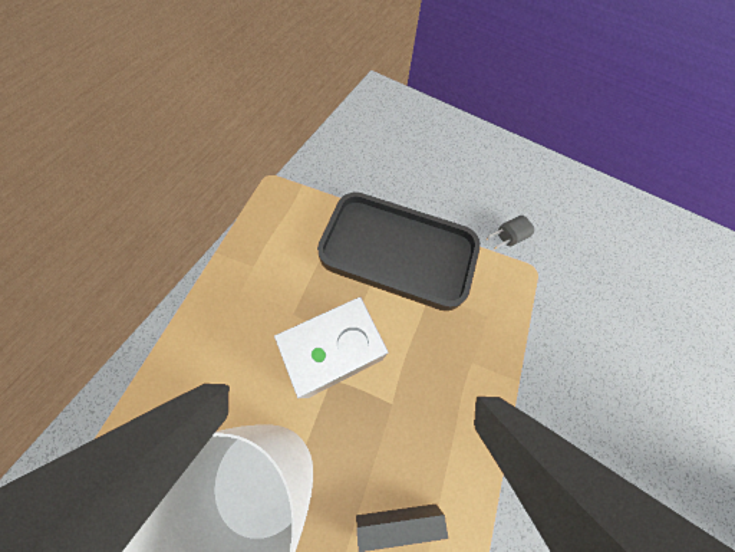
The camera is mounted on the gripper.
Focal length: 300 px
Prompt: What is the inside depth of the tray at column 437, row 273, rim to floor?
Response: about 0.01 m

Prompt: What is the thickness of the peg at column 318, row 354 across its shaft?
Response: about 0.01 m

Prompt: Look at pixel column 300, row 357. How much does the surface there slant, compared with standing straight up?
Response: about 90 deg

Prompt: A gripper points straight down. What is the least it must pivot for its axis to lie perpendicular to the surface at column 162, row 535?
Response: about 88 deg

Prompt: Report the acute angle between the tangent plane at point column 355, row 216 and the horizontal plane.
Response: about 0 deg

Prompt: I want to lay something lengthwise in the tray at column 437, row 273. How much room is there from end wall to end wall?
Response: about 0.14 m

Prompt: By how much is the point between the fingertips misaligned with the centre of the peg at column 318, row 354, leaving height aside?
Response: about 0.04 m

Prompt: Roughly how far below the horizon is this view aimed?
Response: about 68 deg

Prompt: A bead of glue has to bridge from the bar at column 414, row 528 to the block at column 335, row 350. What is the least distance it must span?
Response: about 0.09 m

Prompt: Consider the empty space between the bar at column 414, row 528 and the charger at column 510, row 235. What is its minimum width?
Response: about 0.22 m

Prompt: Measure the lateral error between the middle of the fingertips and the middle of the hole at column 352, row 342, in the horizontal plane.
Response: about 0.04 m

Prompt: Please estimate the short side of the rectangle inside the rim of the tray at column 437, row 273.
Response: about 0.08 m

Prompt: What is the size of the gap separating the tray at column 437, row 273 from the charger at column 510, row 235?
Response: about 0.01 m

